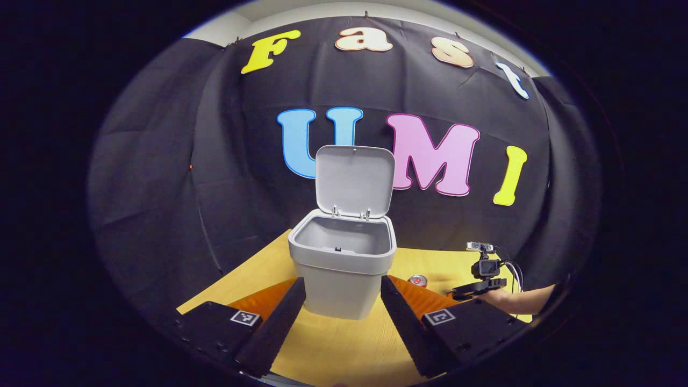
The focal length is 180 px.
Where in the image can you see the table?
(344,344)

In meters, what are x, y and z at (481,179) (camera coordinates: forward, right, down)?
(0.517, 0.544, -0.096)

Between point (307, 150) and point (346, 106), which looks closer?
point (346, 106)

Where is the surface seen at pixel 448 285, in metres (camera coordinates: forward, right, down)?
(0.497, 0.401, 0.372)

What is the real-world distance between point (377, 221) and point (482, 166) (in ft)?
1.63

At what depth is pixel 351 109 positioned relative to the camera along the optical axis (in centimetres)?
52.1

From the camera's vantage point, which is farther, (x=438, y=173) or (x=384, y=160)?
(x=438, y=173)

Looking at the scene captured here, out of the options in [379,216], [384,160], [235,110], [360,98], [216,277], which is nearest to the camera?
[384,160]

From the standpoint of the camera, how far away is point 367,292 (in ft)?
1.03

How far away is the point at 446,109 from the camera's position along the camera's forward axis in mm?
448

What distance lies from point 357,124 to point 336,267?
0.51 meters

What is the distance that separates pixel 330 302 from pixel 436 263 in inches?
20.72

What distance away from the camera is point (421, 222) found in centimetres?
66.9

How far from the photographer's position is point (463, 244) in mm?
676

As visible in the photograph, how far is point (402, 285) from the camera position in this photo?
118mm

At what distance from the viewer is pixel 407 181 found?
0.60 meters

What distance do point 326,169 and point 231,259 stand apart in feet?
2.92

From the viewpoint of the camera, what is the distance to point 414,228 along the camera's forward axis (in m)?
0.69
